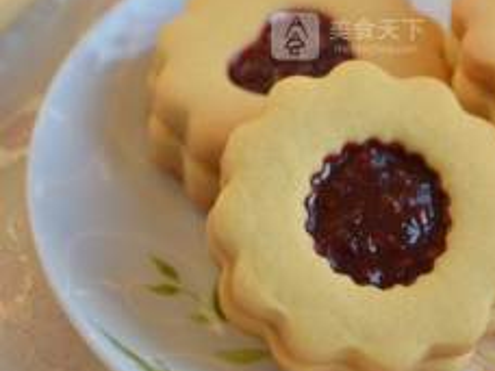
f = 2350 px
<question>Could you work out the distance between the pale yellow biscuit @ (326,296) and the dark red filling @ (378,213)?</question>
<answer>Approx. 0.017 m</answer>
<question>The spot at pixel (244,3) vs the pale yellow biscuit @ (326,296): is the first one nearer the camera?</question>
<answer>No</answer>
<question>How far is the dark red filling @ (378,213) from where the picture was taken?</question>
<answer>Approx. 0.377 m</answer>
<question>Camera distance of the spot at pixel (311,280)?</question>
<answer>Approx. 0.370 m</answer>
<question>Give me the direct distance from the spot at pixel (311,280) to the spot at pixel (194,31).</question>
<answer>Approx. 0.066 m</answer>
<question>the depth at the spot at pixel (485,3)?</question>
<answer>Approx. 0.411 m</answer>
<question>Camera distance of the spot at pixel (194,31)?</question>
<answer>Approx. 0.418 m</answer>
